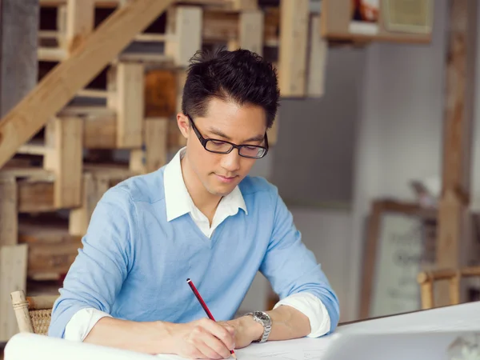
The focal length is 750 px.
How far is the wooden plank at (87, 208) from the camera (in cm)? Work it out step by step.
Opposite edges: (96, 174), (74, 235)
Real size: about 27.1 cm
Apparent size = sqrt((96 - 74)^2 + (235 - 174)^2) = 65 px
Depth = focal length * real size / apparent size = 750 * 27.1 / 65 = 312.7 cm
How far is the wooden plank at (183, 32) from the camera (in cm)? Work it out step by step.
Opposite edges: (185, 6), (182, 66)
Real size: about 27.2 cm
Apparent size = sqrt((185 - 182)^2 + (66 - 6)^2) = 60 px
Depth = focal length * real size / apparent size = 750 * 27.2 / 60 = 340.0 cm
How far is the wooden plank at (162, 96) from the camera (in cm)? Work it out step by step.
Opposite edges: (160, 69), (160, 117)
Real size: about 21.2 cm
Apparent size = 117 - 69 = 48 px
Depth = focal length * real size / apparent size = 750 * 21.2 / 48 = 331.2 cm
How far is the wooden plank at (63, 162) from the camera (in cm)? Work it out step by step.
Opposite edges: (63, 116), (63, 208)
Real size: about 37.2 cm
Apparent size = 208 - 116 = 92 px
Depth = focal length * real size / apparent size = 750 * 37.2 / 92 = 303.3 cm
